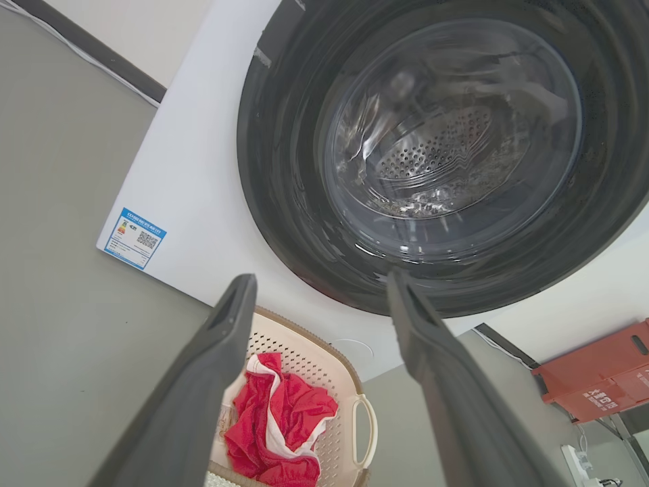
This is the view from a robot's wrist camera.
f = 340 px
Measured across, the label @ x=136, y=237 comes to 7.1 cm.
